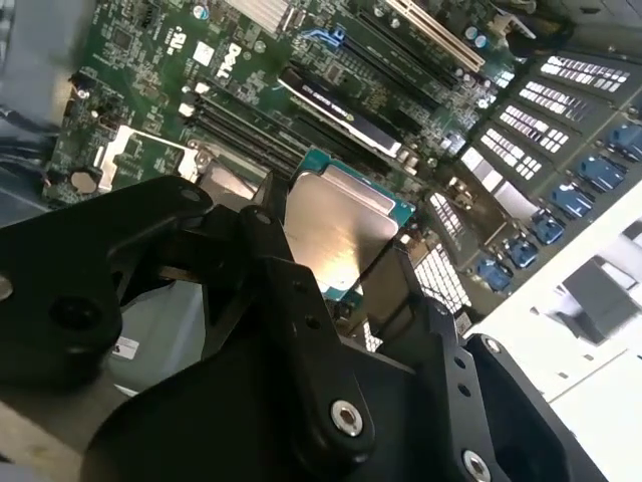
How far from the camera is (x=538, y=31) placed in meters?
0.241

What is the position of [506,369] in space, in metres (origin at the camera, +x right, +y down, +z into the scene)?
(0.048, 0.034, 0.103)

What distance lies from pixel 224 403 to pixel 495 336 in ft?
0.688

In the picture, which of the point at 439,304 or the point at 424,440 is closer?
the point at 424,440

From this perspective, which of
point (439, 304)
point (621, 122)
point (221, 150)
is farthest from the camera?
point (221, 150)

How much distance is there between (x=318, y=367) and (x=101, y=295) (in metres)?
0.038

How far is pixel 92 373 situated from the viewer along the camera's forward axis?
6.0 cm

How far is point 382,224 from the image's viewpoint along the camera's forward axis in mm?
146

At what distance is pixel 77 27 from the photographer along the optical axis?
0.296 m

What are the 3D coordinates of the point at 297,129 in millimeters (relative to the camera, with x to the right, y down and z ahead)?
(-19, -90, 321)

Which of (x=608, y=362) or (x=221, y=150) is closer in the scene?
(x=221, y=150)

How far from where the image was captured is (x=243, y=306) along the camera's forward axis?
9.4cm

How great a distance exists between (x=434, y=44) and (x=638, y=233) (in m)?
0.284

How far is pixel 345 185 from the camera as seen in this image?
0.139m

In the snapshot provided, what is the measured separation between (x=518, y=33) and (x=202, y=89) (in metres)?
0.216

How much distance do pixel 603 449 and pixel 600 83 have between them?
0.635m

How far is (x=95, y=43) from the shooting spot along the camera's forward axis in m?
0.288

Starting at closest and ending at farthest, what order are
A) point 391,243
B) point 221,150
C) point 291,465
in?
point 291,465 → point 391,243 → point 221,150

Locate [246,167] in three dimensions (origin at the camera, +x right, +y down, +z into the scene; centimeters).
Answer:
(-6.2, -6.1, 33.4)

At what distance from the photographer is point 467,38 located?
280 mm

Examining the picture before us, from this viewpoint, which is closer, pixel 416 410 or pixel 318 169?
pixel 416 410

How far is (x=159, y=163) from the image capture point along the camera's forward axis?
1.098 ft

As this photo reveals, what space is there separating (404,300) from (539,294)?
13.3cm
